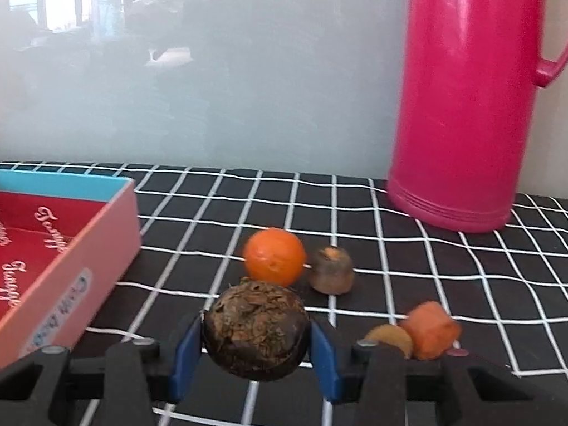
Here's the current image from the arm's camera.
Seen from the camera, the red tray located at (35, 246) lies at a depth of 30.8 cm.
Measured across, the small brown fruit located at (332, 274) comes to 2.8 cm.
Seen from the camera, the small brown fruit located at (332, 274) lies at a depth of 26.4 cm.
